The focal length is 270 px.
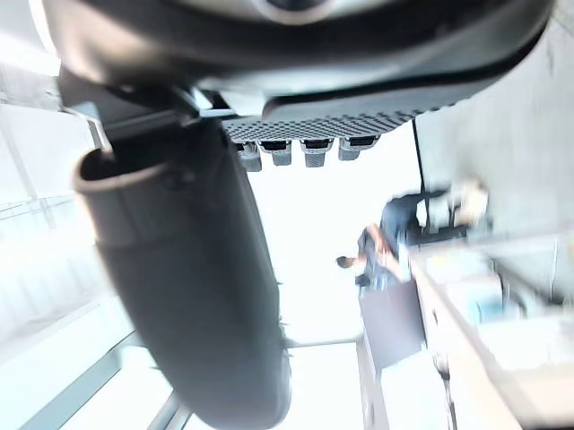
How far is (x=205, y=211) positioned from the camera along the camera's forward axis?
60mm

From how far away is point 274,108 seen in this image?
0.215ft

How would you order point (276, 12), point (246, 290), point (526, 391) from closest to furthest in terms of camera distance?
1. point (276, 12)
2. point (246, 290)
3. point (526, 391)

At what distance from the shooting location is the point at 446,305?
721mm

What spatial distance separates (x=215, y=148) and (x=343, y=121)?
0.125 feet

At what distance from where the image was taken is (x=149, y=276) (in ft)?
0.20

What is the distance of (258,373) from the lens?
7.4 centimetres

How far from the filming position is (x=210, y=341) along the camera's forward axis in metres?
0.07

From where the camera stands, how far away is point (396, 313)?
1.01 meters

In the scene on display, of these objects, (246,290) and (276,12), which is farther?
(246,290)

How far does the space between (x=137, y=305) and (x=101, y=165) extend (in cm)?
3.2

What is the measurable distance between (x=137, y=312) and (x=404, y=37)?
79mm

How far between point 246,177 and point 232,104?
0.77 inches

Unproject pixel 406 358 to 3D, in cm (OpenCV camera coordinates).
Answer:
(43.9, 54.6, 104.7)

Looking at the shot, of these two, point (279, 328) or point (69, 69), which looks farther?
point (279, 328)

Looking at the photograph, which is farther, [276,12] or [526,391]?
[526,391]

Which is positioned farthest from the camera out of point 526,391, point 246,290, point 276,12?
point 526,391

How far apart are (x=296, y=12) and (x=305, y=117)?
2.7cm

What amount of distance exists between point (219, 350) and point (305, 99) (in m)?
0.07

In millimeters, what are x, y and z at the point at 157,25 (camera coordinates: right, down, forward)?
(-23, -33, 45)

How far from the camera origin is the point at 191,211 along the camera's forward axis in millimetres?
59

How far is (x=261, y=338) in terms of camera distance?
73mm

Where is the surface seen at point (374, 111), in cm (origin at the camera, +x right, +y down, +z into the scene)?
(2.0, -2.7, 6.7)
